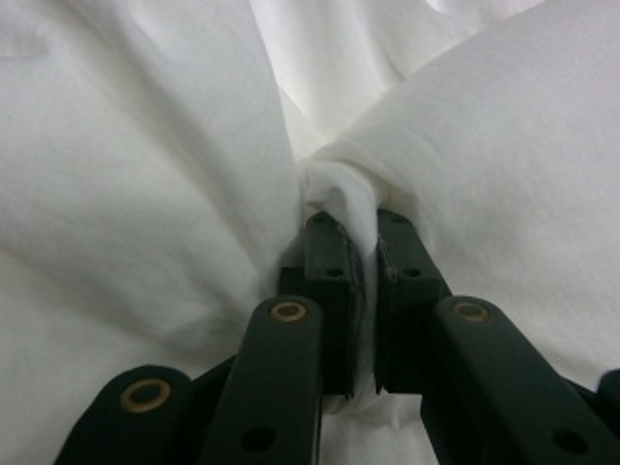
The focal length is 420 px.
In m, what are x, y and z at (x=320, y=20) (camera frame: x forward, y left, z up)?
(0.164, -0.004, 0.083)

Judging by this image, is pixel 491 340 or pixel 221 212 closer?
pixel 491 340

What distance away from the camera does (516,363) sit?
0.061m

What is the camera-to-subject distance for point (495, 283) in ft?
0.450

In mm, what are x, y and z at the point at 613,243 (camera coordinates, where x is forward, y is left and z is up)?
(146, -107, -4)

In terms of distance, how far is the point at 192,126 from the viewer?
11.0cm

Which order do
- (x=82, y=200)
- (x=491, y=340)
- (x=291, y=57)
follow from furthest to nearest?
(x=291, y=57)
(x=82, y=200)
(x=491, y=340)

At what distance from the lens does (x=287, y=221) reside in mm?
115

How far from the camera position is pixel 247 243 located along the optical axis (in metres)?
0.111

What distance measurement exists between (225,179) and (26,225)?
0.157 feet

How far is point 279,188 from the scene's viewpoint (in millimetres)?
117

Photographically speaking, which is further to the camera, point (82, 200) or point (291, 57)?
point (291, 57)

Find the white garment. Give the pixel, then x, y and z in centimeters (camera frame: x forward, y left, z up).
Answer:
[99, 175], at (10.5, 5.2, 1.4)

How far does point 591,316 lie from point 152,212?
0.461ft

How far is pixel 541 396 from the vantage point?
5.4 centimetres

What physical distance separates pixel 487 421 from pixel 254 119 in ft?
0.316

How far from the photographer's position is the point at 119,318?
0.108 meters

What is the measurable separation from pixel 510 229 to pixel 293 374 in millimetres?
106
